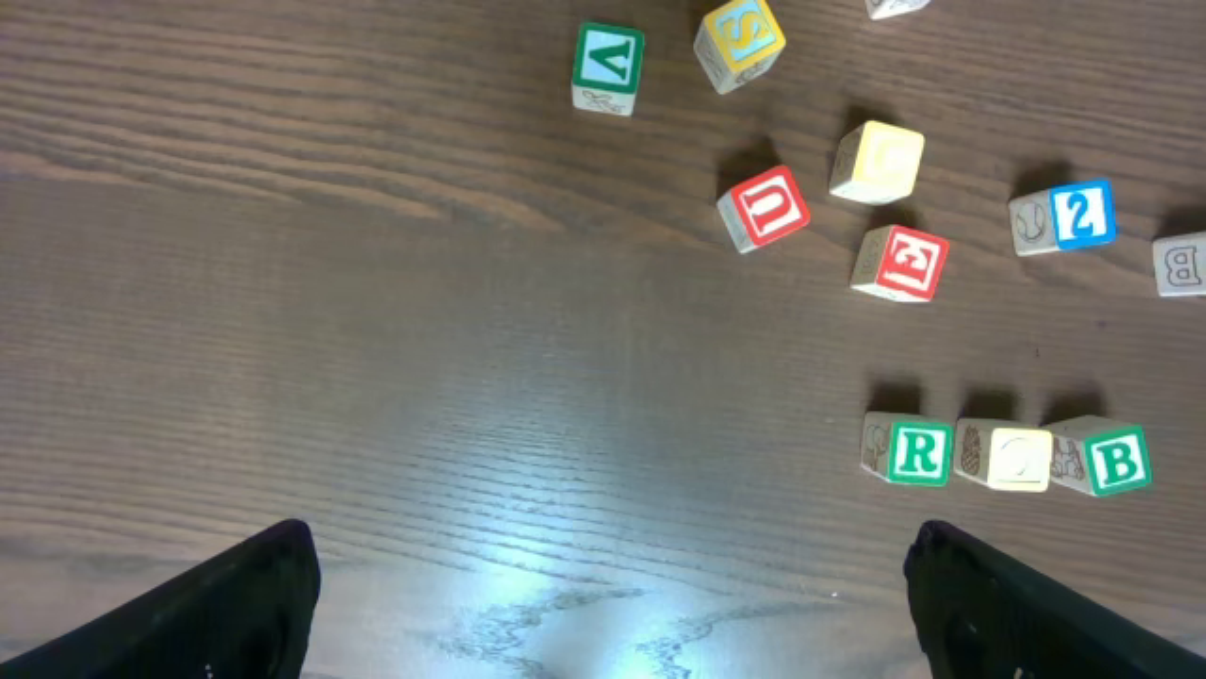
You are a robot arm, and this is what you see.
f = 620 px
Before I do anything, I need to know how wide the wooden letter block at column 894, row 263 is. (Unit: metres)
0.038 m.

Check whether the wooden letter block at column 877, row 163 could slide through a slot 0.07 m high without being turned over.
Yes.

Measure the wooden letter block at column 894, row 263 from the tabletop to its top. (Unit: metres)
0.031 m.

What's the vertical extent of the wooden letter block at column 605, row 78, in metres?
0.031 m.

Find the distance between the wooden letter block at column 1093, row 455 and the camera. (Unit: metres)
0.294 m.

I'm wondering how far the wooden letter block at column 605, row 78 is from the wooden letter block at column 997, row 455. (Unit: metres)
0.256 m.

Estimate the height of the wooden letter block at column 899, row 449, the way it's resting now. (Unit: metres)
0.031 m.

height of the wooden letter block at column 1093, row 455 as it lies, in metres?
0.029 m.

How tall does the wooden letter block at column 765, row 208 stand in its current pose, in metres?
0.031 m.

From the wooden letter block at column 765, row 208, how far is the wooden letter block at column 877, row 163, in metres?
0.056 m.

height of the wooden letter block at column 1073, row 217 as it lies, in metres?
0.030 m.

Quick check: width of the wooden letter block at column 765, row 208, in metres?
0.037 m.

